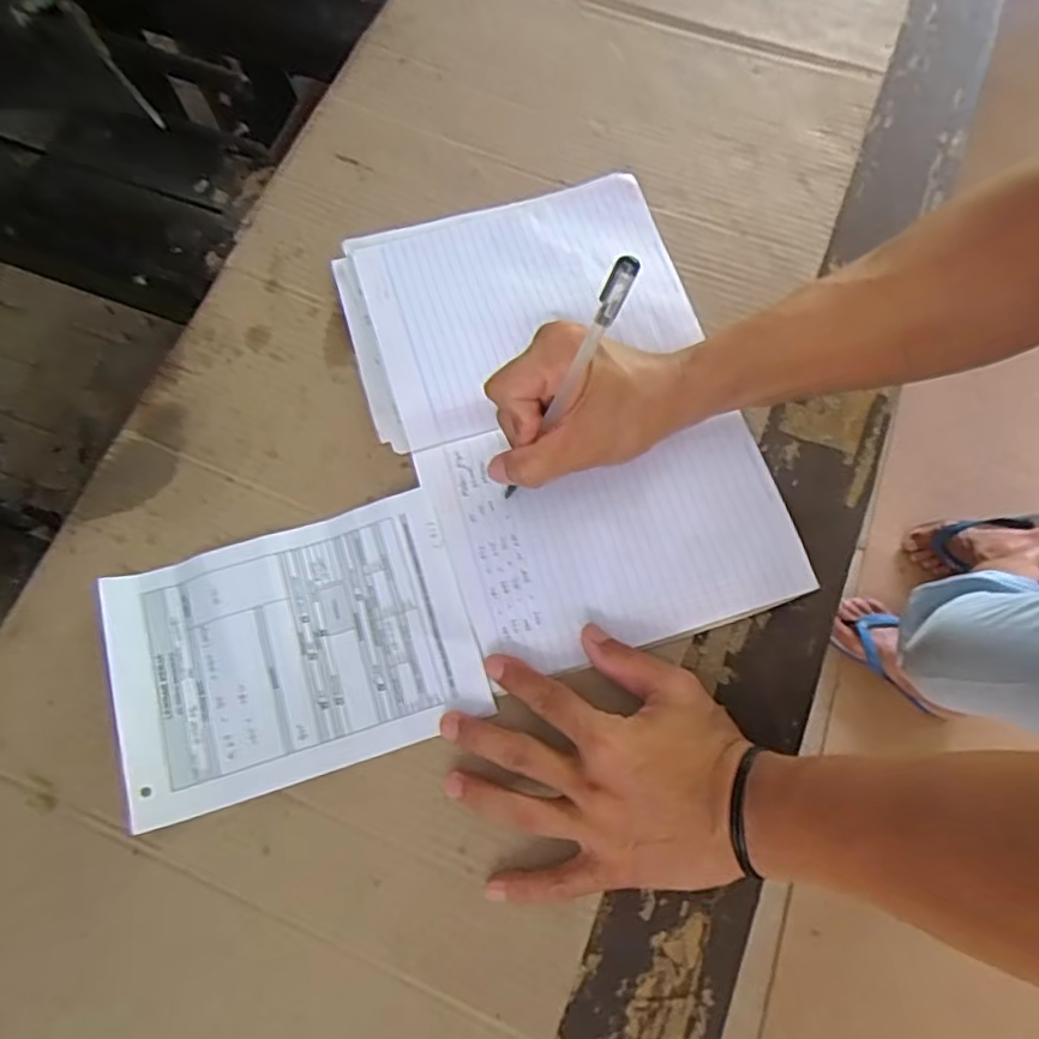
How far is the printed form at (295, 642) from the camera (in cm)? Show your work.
Edges: (112, 713), (465, 612)
Actual size ~ 21.8 cm
Size in pixels = sqrt((465 - 112)**2 + (713 - 612)**2) = 367 px
Focal length ~ 690 px
Distance = focal length * actual size / size in pixels = 690 * 21.8 / 367 = 41.0 cm
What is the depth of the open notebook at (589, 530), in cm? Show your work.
Edges: (465, 214), (659, 642)
Actual size ~ 30.4 cm
Size in pixels = sqrt((659 - 465)**2 + (642 - 214)**2) = 470 px
Distance = focal length * actual size / size in pixels = 690 * 30.4 / 470 = 44.6 cm
